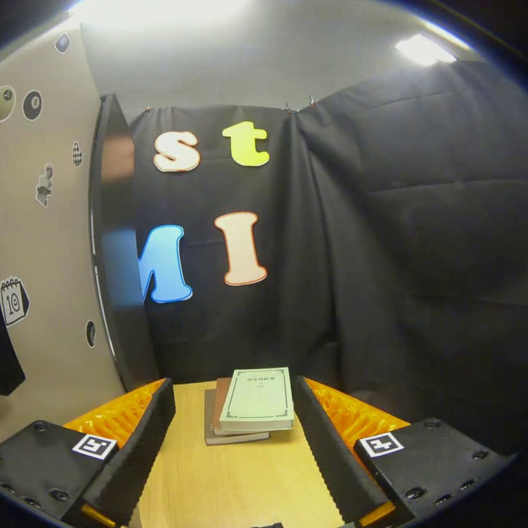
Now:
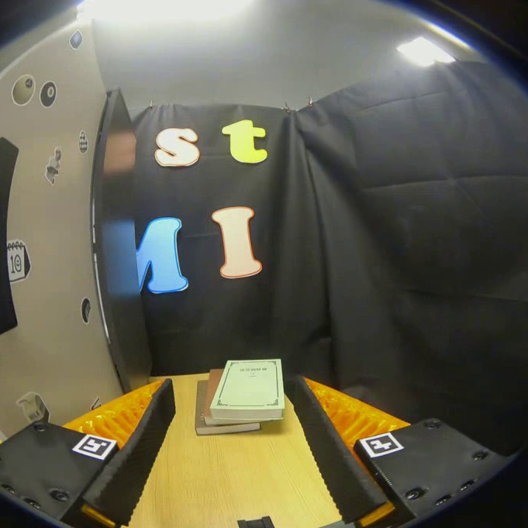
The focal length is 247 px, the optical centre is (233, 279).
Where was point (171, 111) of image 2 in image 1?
[169, 114]
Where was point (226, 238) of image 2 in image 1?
[229, 244]
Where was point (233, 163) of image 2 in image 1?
[235, 167]
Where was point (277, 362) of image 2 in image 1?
[284, 370]
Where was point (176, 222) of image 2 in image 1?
[178, 230]
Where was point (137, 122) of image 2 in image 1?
[134, 127]
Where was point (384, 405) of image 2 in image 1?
[388, 407]
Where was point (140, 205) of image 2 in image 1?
[141, 212]
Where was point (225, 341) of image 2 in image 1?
[231, 348]
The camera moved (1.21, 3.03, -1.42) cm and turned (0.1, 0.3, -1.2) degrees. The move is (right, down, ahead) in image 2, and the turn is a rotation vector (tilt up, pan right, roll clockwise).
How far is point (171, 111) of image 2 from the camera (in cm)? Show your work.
Same point in image 1: (169, 114)
Lens distortion: too large to triangulate
Depth by eye ≈ 83.1 cm
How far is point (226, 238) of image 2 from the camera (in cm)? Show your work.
Same point in image 1: (229, 244)
Lens distortion: too large to triangulate
Depth by eye ≈ 87.6 cm
